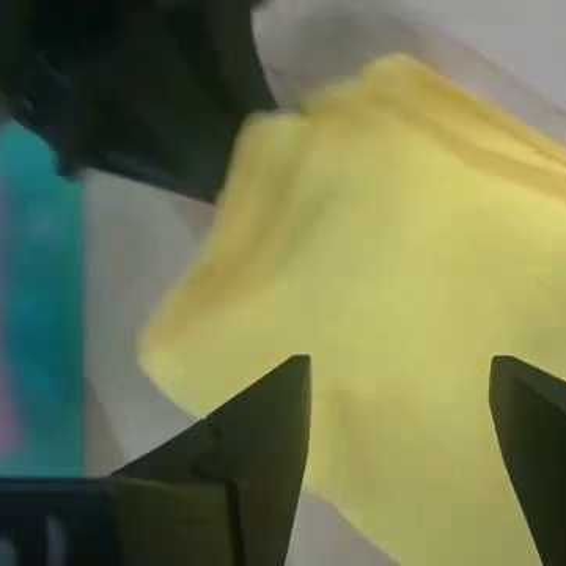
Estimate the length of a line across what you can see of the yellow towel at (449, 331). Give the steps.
True span ≈ 13.7 cm
Opposite edges: (346, 513), (556, 144)
Span in pixels = sqrt((556 - 346)^2 + (513 - 144)^2) = 425 px
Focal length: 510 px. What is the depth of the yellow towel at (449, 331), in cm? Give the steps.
Depth = focal length * true span / span in pixels = 510 * 13.7 / 425 = 16.4 cm
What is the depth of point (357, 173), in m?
0.173
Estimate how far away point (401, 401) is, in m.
0.163
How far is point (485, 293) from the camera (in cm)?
15.9
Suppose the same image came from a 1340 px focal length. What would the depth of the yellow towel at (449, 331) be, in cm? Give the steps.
Depth = focal length * true span / span in pixels = 1340 * 13.7 / 425 = 43.2 cm
